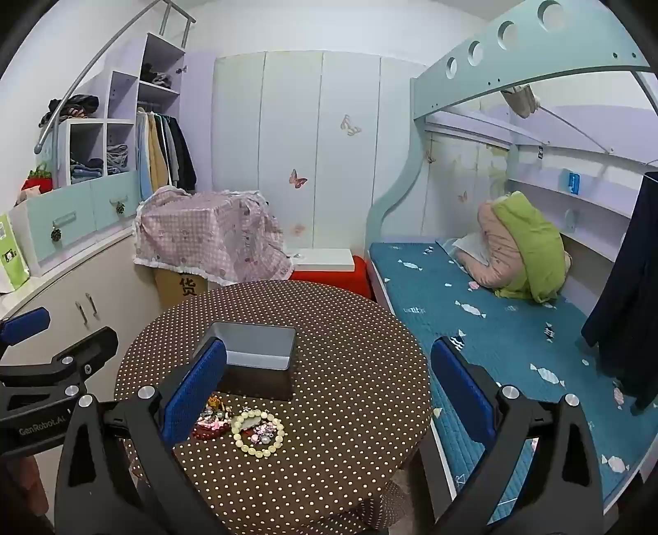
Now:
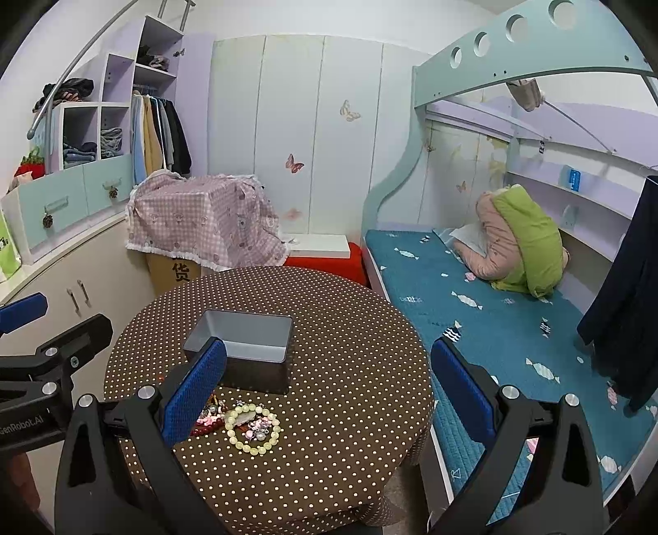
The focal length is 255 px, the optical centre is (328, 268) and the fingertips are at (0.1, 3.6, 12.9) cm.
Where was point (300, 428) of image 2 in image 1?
[303, 432]
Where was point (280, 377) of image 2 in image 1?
[284, 385]
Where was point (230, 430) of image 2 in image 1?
[237, 434]
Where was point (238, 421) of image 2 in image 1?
[244, 426]
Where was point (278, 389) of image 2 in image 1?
[282, 396]
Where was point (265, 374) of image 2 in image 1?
[269, 381]
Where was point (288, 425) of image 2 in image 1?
[292, 429]
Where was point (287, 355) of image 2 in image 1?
[291, 364]
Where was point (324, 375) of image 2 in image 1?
[327, 382]
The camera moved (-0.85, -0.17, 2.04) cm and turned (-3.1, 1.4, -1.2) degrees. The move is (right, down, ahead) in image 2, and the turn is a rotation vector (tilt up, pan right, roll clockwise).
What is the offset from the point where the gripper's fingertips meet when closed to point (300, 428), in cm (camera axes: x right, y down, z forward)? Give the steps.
Match in image 1: (303, 432)
Lens distortion: too large to triangulate
Depth by eye ~ 27.1 cm
Right of the camera ~ -3.5 cm
Down from the camera ~ 20.0 cm
Offset = (right, down, depth) - fingertips = (-3.5, 20.0, 27.1) - (0.1, 3.6, 12.9) = (-3.6, 16.4, 14.2) cm
Between the fingers? no
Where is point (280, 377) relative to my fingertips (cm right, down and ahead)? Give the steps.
Match in image 1: (284, 385)
Lens distortion: too large to triangulate
Depth by eye ~ 30.0 cm
Right of the camera ~ -6.1 cm
Down from the camera ~ 13.9 cm
Offset = (right, down, depth) - fingertips = (-6.1, 13.9, 30.0) - (0.1, 3.6, 12.9) = (-6.2, 10.3, 17.1) cm
Between the fingers? no
